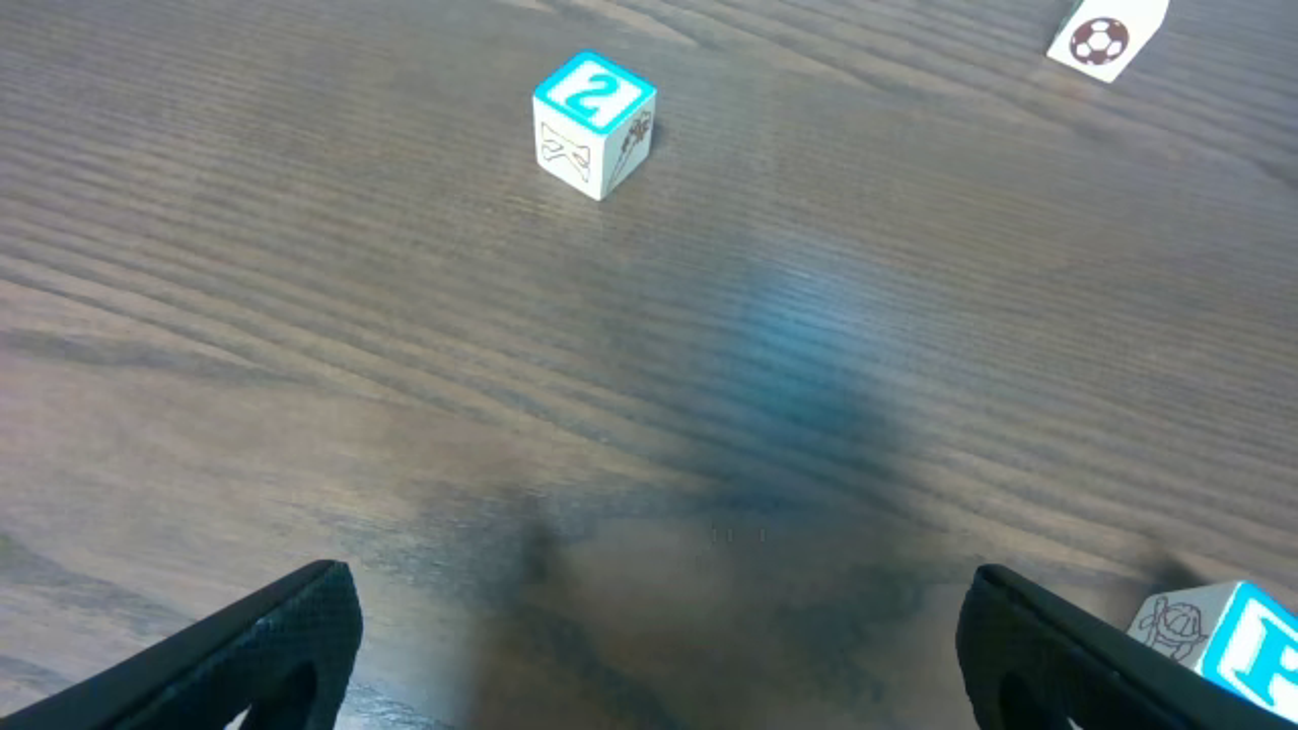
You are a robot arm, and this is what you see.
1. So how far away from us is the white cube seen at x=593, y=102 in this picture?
0.206 m
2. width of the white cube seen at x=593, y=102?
0.043 m
